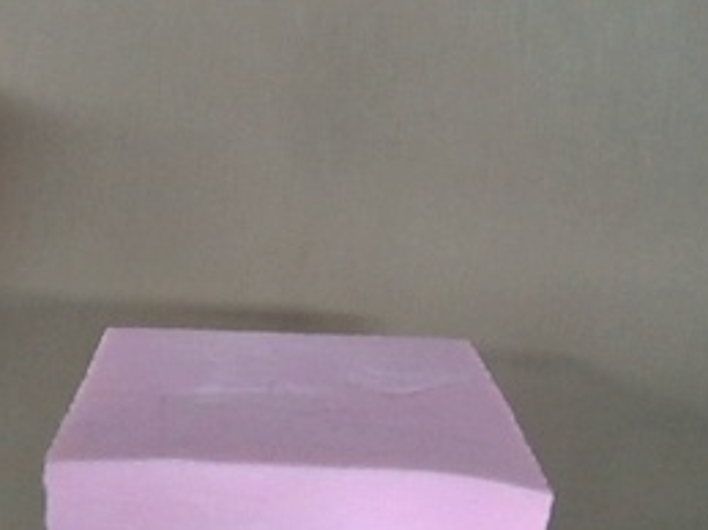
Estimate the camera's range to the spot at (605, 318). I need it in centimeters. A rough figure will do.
23 cm
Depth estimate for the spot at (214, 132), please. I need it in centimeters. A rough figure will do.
22 cm
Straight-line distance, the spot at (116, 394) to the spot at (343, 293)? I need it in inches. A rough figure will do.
3 in
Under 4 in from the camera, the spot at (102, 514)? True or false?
false
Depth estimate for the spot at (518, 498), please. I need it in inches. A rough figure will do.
5 in
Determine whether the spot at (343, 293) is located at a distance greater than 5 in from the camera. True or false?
true
